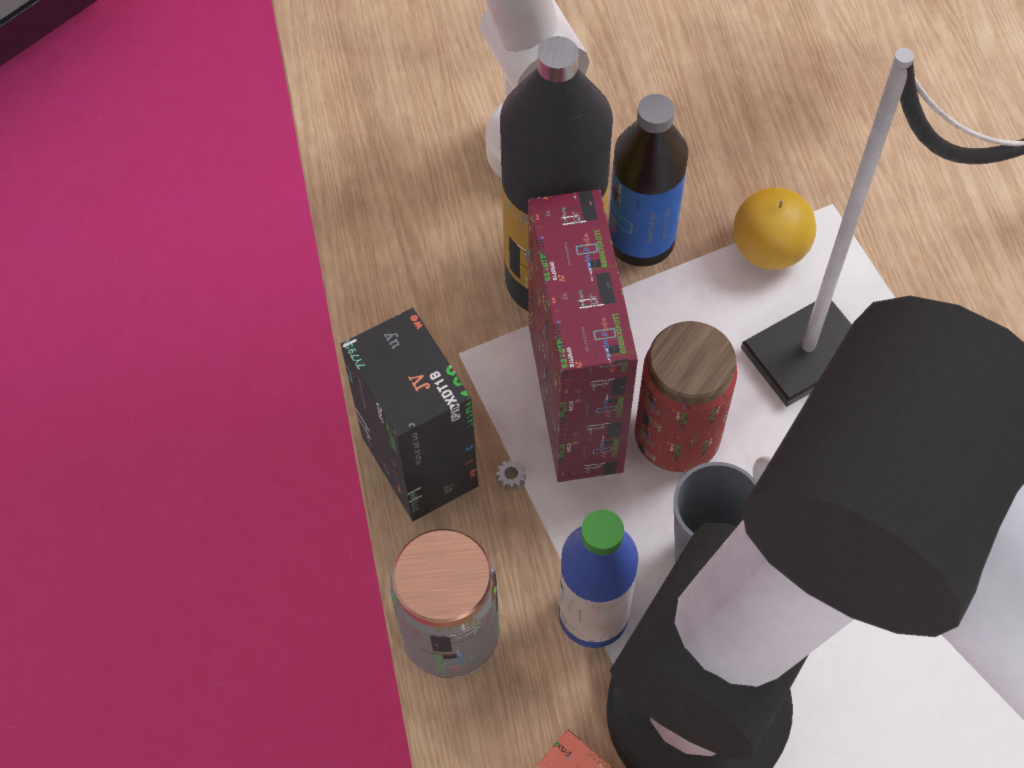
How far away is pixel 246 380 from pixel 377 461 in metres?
1.096

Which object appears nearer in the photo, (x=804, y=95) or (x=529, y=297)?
(x=529, y=297)

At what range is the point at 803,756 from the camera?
46.58 inches

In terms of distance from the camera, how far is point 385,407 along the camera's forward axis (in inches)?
44.95

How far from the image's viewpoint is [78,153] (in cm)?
255.4

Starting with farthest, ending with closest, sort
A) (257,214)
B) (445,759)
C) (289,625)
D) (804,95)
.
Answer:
(257,214), (289,625), (804,95), (445,759)

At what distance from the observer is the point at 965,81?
1486 mm

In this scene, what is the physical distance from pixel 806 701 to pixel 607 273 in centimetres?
37.5

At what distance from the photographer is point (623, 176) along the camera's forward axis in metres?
1.286

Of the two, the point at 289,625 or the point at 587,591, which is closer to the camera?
the point at 587,591

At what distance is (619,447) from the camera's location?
1.249 metres

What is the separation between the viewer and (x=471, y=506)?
4.214 ft

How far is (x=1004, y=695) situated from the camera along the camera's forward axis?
2.366ft

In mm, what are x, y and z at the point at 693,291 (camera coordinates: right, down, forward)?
(164, -84, 1379)

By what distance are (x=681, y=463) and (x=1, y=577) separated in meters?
1.301

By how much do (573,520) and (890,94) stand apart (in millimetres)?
450

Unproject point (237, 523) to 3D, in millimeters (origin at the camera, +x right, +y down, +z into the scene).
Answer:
(-404, 205, 2241)
